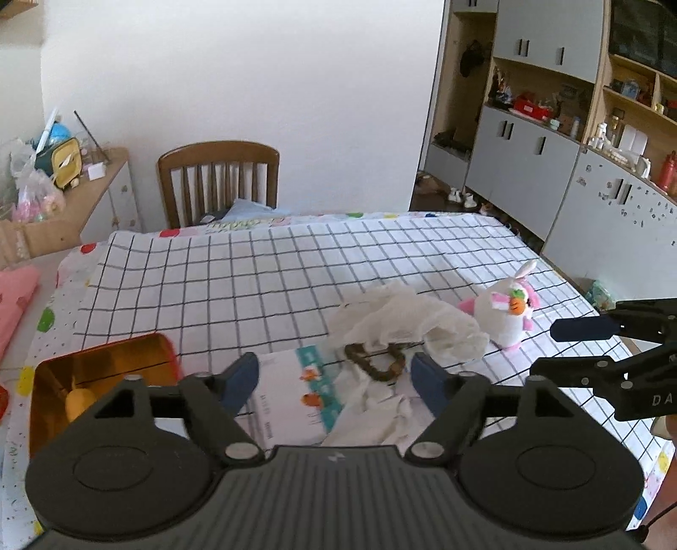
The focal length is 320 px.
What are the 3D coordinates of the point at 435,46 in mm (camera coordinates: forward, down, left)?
(1067, -1040, -443)

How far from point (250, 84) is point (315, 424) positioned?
1126 mm

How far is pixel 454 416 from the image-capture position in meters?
0.069

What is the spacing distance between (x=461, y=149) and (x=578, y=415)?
308.4 centimetres

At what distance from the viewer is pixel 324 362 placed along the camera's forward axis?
37.0 centimetres

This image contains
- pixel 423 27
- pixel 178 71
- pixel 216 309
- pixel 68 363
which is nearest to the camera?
pixel 68 363

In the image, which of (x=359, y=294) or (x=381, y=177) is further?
(x=381, y=177)

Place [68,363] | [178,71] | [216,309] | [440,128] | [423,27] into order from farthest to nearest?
[440,128]
[423,27]
[178,71]
[216,309]
[68,363]

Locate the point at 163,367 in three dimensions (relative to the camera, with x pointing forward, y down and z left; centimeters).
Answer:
(32.4, 10.0, 20.1)

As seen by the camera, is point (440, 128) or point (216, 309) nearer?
point (216, 309)

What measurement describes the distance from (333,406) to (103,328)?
33.6 centimetres

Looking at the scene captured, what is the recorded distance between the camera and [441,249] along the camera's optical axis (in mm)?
600

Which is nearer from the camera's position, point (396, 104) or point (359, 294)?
point (359, 294)

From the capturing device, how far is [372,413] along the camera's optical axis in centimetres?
28.8

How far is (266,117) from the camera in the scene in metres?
1.065

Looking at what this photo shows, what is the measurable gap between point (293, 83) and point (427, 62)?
613 millimetres

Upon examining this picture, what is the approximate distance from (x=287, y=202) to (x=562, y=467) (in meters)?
1.360

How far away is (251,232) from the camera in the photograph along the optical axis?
1.900 feet

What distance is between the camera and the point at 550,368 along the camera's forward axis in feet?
0.472

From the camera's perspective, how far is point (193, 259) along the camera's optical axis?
0.498 metres

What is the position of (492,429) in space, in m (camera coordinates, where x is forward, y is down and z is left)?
(0.304, 0.170, -0.181)

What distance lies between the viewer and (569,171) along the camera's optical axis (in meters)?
1.623

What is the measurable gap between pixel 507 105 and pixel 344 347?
8.596ft
